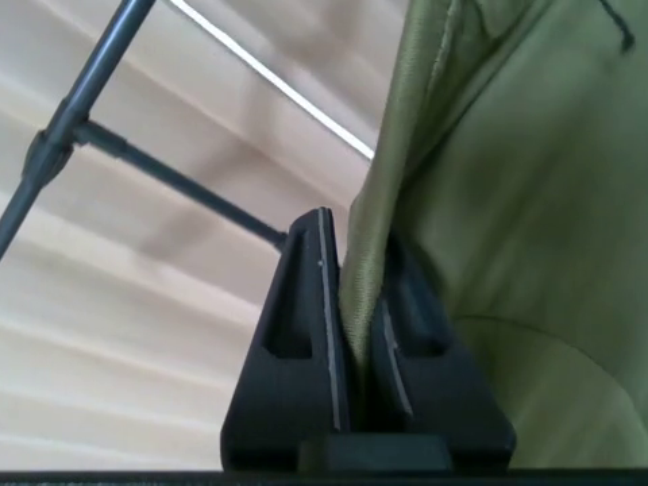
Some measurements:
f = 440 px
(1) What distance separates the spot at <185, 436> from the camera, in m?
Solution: 1.074
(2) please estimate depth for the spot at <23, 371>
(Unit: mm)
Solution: 805
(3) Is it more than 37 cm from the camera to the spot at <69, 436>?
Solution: yes
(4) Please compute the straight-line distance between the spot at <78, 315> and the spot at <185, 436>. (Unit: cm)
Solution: 46.7
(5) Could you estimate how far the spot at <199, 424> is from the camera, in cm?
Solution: 106.3
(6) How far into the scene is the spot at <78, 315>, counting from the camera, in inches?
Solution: 30.9
